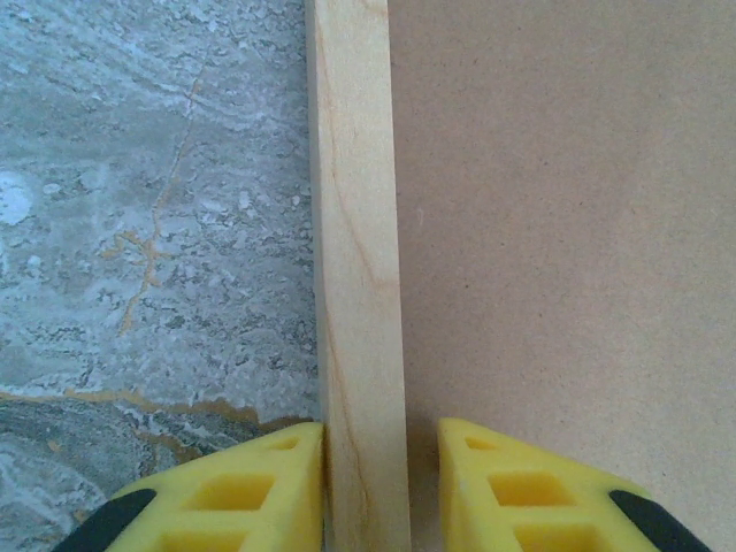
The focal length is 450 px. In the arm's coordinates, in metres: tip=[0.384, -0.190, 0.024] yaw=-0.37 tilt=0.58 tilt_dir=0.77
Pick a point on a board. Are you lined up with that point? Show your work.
Board: pixel (349, 56)
Spot straight below the gripper: (379, 446)
Offset right in the image ≈ -0.009 m
Offset up in the image ≈ 0.077 m
Image right, in the arm's axes = (cos(yaw), sin(yaw)) = (cos(-0.37), sin(-0.37)) = (0.932, -0.362)
Image up, in the arm's axes = (-sin(yaw), cos(yaw)) = (0.362, 0.932)
Move = offset right * image right + offset up * image up = -0.009 * (0.932, -0.362) + 0.077 * (0.362, 0.932) = (0.019, 0.075) m
New position = tip + move = (0.384, -0.190) + (0.019, 0.075) = (0.403, -0.115) m
Length of the move = sqrt(0.019^2 + 0.075^2) = 0.077 m
Lined up (within 0.02 m)? 0.077 >= 0.02, so no
